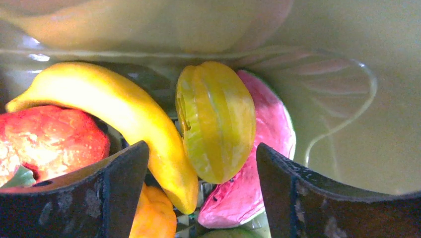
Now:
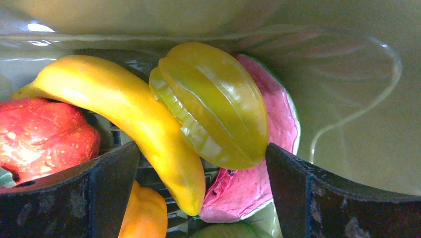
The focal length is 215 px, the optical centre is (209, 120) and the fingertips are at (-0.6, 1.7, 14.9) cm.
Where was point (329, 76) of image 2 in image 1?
[319, 91]
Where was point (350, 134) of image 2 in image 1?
[339, 142]
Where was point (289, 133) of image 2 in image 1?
[285, 142]
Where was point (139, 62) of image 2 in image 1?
[144, 76]
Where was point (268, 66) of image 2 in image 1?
[266, 81]
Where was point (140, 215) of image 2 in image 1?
[150, 216]
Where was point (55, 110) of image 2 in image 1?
[70, 115]
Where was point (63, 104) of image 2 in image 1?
[77, 110]
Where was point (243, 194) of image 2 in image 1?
[242, 199]
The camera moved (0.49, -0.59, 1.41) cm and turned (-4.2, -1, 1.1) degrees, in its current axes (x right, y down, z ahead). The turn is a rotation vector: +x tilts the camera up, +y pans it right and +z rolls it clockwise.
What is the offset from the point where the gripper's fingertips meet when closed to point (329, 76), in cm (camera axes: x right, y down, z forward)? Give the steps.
Match in image 1: (319, 91)
Lens distortion: small
Corrected for the turn = (319, 91) rotated by (4.2, 1, -1.1) degrees = (325, 72)
Parallax in x = 325 - 329 = -4 px, too small to triangulate
Estimated depth ≈ 13.0 cm
Right of the camera = (x - centre x) * depth / focal length = (329 - 209) * 13.0 / 215 = 7.3 cm
Down from the camera = (y - centre y) * depth / focal length = (76 - 120) * 13.0 / 215 = -2.7 cm
Offset = (right, down, depth) - fingertips = (7.3, -2.7, 13.0) - (-0.6, 1.7, 14.9) = (7.9, -4.4, -1.9) cm
Is that point where the fingertips would close? no
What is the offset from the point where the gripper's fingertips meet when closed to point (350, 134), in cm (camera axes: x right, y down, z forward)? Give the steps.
Match in image 1: (339, 142)
Lens distortion: small
Corrected for the turn = (339, 142) rotated by (4.2, 1, -1.1) degrees = (344, 124)
Parallax in y = 124 - 134 = -10 px
Pixels from centre = 124 - 120 = 4 px
Depth = (focal length * move down - pixels from centre * move ahead) / parallax = (215 * (-0.59) - 4 * 1.41) / (-10) = (-126.85 - 5.64) / (-10) = -132.49 / (-10) = 13.2 cm
Right of the camera = (x - centre x) * depth / focal length = (350 - 209) * 13.2 / 215 = 8.7 cm
Down from the camera = (y - centre y) * depth / focal length = (134 - 120) * 13.2 / 215 = 0.9 cm
Offset = (right, down, depth) - fingertips = (8.7, 0.9, 13.2) - (-0.6, 1.7, 14.9) = (9.3, -0.8, -1.7) cm
Is that point where the fingertips would close? no
